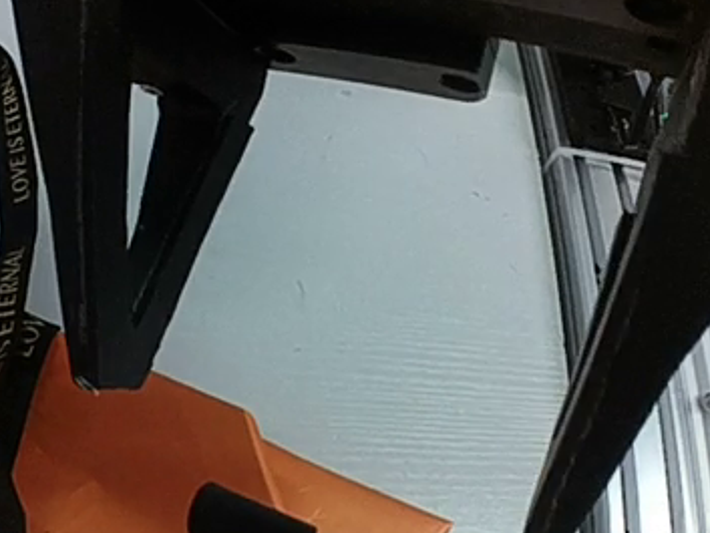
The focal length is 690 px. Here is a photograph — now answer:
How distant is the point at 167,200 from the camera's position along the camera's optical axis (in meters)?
0.131

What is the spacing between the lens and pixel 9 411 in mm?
253

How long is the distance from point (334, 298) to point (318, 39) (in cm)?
23.3

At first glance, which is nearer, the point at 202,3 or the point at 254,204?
the point at 202,3

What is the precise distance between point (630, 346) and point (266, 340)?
0.871ft

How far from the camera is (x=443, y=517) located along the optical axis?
29.0 centimetres

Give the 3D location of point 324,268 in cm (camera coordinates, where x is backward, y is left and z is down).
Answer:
(-36.3, 1.6, 0.1)

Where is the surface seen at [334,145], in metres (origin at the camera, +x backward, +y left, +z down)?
(-0.411, 0.012, -0.073)

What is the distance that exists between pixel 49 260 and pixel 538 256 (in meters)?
0.276

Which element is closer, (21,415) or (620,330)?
(620,330)

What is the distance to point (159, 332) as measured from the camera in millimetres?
126

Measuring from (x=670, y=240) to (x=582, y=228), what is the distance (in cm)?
34.0

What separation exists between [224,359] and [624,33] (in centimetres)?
26.6

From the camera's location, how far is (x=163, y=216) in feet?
0.424

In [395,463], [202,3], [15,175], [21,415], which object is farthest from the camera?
[15,175]

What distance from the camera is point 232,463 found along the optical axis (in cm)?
26.0

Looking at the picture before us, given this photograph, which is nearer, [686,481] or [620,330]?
[620,330]

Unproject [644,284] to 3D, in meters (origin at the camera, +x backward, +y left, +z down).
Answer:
(-0.079, -0.036, 0.002)

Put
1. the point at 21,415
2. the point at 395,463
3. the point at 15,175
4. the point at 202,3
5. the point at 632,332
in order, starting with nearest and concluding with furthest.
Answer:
the point at 632,332 < the point at 202,3 < the point at 21,415 < the point at 395,463 < the point at 15,175

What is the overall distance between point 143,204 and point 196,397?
0.159 metres

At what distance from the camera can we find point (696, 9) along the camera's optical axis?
74mm

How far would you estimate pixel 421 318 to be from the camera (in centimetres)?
35.9

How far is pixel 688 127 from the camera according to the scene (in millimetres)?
74
